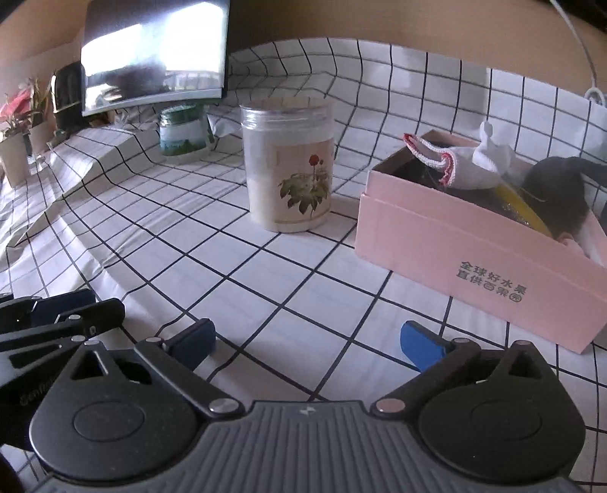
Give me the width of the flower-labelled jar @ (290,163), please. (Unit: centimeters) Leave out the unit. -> 6.9
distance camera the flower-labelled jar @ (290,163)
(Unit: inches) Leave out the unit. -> 7.7
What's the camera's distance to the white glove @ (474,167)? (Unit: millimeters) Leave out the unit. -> 144
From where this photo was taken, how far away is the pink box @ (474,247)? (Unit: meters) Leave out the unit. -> 0.145
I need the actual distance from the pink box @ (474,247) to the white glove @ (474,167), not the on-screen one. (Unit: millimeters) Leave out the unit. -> 48
